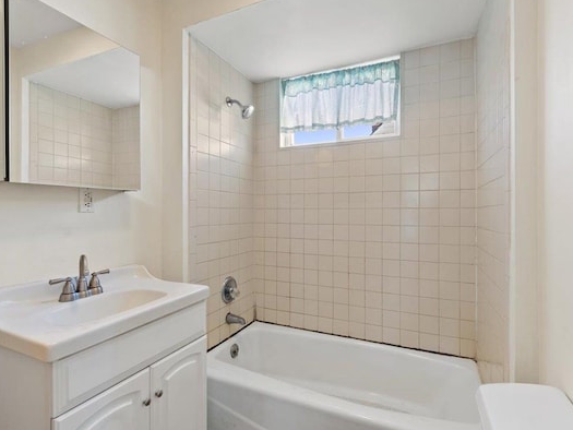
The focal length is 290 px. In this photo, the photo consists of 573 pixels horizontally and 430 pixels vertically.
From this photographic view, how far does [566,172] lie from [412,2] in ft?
4.01

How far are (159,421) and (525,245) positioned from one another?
1.52m

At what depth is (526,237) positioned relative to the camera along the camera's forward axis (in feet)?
3.38

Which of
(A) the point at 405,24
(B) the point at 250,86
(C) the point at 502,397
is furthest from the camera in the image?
(B) the point at 250,86

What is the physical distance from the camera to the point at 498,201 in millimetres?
1304

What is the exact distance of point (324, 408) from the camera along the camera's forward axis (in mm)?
1287

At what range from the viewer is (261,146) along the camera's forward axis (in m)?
2.43

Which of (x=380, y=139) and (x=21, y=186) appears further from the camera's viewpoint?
(x=380, y=139)

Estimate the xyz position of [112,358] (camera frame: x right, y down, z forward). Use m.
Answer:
(-0.57, 0.47, 0.96)

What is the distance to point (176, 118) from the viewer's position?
175 centimetres

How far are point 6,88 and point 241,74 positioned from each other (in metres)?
1.52

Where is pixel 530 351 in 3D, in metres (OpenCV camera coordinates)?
(0.84, 0.47, 1.01)

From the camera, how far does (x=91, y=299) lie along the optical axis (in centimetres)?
125

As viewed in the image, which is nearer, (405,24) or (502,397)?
(502,397)

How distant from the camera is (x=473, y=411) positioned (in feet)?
4.84

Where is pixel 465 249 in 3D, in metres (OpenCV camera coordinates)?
(1.12, 0.22, 1.85)

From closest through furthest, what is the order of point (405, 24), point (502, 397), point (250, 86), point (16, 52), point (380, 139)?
point (502, 397)
point (16, 52)
point (405, 24)
point (380, 139)
point (250, 86)

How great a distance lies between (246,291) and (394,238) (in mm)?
1186

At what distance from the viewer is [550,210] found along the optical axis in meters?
0.92

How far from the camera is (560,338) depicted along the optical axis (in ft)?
2.80

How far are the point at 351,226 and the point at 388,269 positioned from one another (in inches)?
15.1

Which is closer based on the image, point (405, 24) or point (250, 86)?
point (405, 24)

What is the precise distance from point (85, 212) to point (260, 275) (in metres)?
1.38
